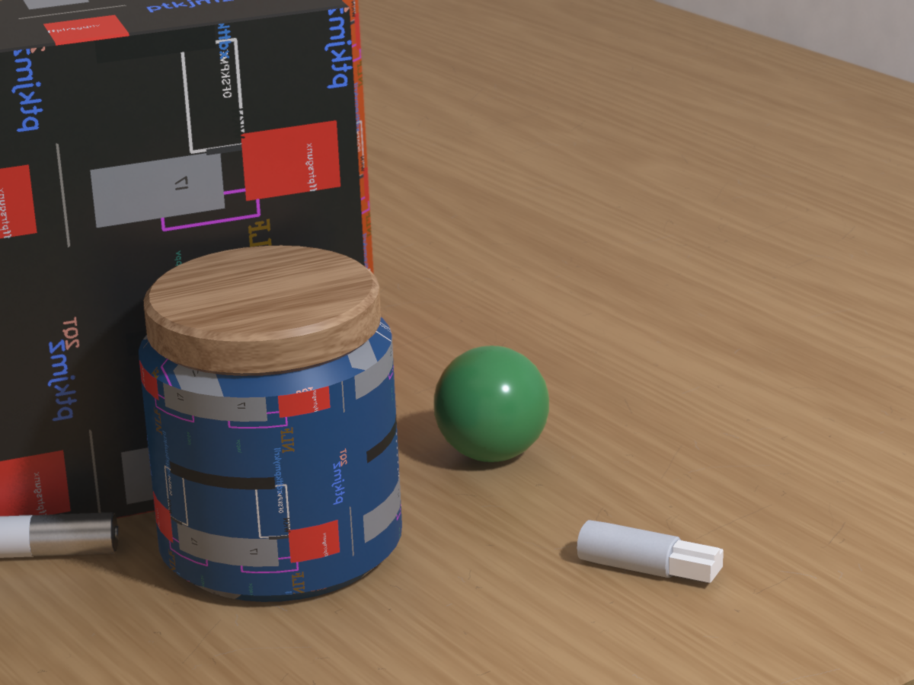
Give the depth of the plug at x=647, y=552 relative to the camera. 767mm
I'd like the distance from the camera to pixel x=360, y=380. 744mm
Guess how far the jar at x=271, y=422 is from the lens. 733mm
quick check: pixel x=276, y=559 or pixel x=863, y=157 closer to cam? pixel x=276, y=559
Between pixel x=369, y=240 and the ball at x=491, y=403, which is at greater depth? pixel x=369, y=240
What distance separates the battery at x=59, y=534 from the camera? 793mm
